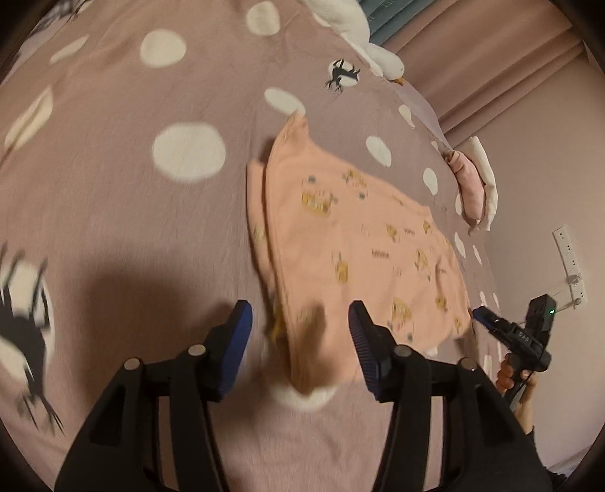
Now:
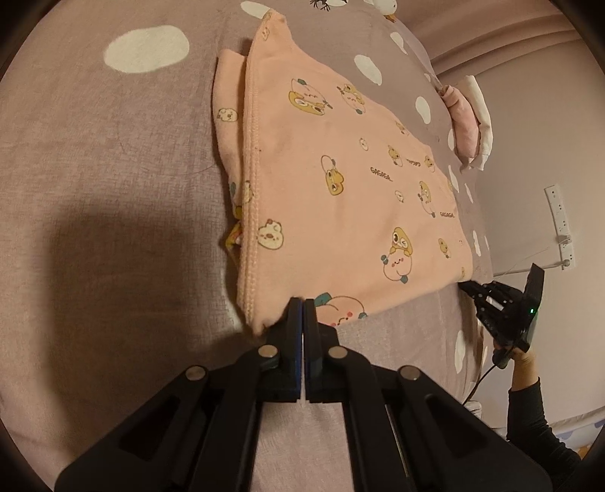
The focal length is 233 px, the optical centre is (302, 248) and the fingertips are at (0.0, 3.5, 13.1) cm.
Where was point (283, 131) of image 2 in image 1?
[298, 238]
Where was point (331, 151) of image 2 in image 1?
[337, 245]
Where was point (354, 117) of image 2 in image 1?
[357, 203]
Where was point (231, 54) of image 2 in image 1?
[255, 164]
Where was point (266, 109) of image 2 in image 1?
[284, 224]
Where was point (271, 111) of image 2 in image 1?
[288, 223]
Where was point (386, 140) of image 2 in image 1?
[385, 219]
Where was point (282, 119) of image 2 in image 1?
[297, 226]
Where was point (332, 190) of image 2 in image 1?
[339, 280]
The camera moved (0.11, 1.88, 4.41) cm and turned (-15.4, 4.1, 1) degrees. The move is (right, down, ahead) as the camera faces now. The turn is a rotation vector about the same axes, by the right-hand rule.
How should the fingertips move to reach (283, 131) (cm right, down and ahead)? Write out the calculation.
Match in image 1: (298, 238)
Lens distortion: too large to triangulate
Depth ≈ 12.6 cm
Right of the camera ≈ -1.2 cm
Down from the camera ≈ -6.9 cm
From the fingertips = (right, down, depth) − fingertips = (-1.2, -6.9, 12.6) − (0.0, 3.5, 13.1) = (-1.2, -10.4, -0.5) cm
Between the fingers? no
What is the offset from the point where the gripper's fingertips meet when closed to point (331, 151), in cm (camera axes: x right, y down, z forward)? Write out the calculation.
Match in image 1: (337, 245)
Lens distortion: too large to triangulate
Depth ≈ 15.3 cm
Right of the camera ≈ 2.0 cm
Down from the camera ≈ -6.8 cm
From the fingertips = (right, down, depth) − fingertips = (2.0, -6.8, 15.3) − (0.0, 3.5, 13.1) = (2.0, -10.3, 2.2) cm
Between the fingers? no
